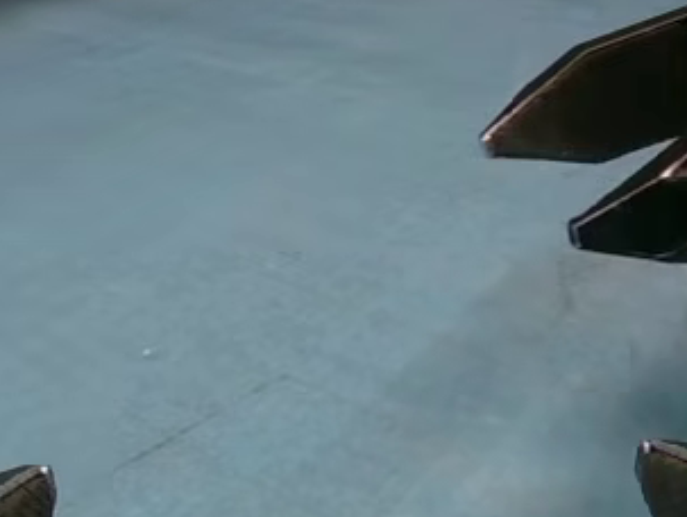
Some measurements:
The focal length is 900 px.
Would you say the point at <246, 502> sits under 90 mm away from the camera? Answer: Nope
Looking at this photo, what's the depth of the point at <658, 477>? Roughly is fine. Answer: Roughly 105 mm from the viewpoint.
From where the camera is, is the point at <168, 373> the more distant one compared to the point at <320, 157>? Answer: Nope
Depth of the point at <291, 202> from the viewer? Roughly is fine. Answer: The depth is 316 mm.
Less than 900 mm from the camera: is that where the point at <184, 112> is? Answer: Yep
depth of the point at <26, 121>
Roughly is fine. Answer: 387 mm.
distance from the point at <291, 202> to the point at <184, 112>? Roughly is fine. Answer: Estimated: 100 mm.
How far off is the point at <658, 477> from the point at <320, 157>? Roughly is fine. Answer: Roughly 255 mm in a straight line.
